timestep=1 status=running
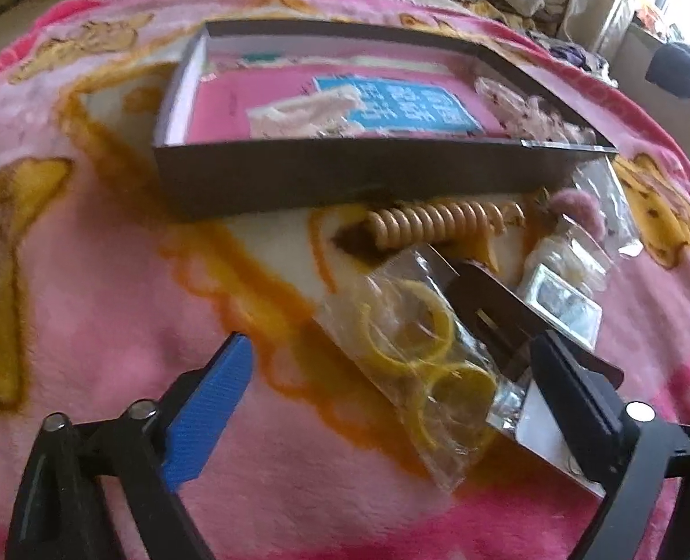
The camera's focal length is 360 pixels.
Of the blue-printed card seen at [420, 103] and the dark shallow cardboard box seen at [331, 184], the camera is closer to the dark shallow cardboard box.
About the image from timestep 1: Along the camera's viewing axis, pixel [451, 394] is 4.6 inches out.
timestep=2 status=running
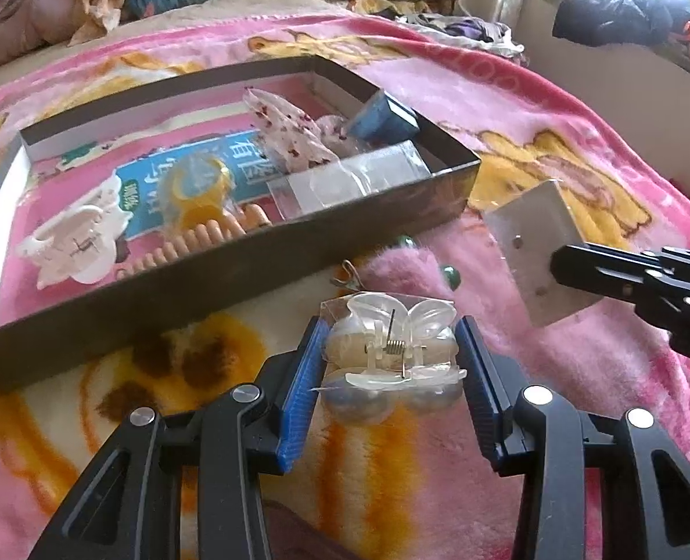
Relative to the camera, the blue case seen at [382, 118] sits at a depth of 7.9 inches.
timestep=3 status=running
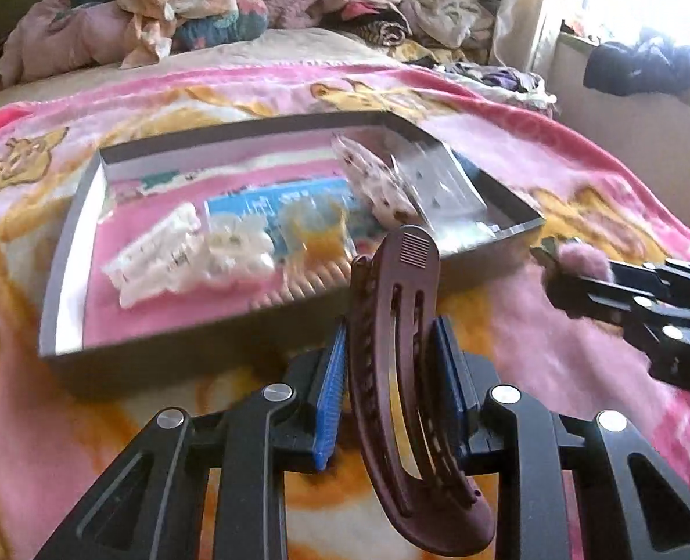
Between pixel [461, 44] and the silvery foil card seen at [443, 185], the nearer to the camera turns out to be the silvery foil card seen at [443, 185].
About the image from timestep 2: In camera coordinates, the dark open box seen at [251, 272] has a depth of 5.9 inches.
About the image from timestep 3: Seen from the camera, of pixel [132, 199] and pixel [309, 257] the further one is pixel [132, 199].
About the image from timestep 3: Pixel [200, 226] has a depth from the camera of 8.0 inches.
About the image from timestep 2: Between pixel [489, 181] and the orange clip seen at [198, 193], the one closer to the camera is the orange clip seen at [198, 193].
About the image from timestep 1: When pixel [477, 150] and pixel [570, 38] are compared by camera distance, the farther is pixel [570, 38].
